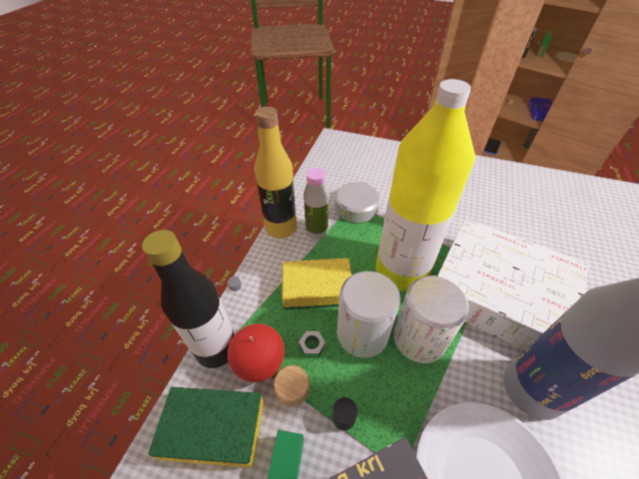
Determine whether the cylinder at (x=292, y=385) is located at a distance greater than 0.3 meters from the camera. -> yes
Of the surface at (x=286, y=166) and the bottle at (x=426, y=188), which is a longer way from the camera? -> the surface at (x=286, y=166)
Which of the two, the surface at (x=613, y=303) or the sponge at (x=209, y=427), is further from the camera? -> the sponge at (x=209, y=427)
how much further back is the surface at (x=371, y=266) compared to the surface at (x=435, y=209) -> 0.169 meters
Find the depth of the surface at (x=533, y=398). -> 0.412 meters
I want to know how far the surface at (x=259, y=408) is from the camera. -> 0.420 meters
